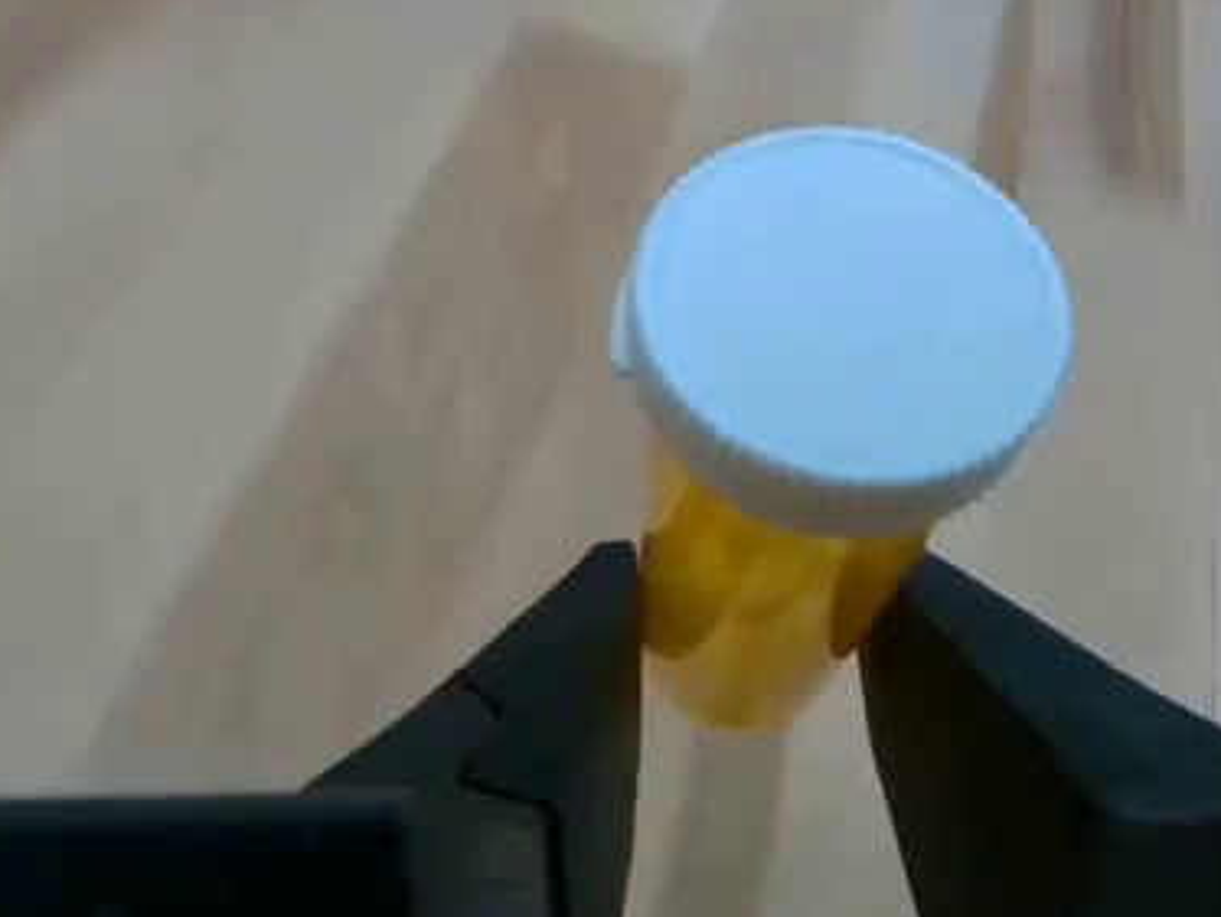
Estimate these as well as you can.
To fit around the white cap, the fingers should spread 27 mm.
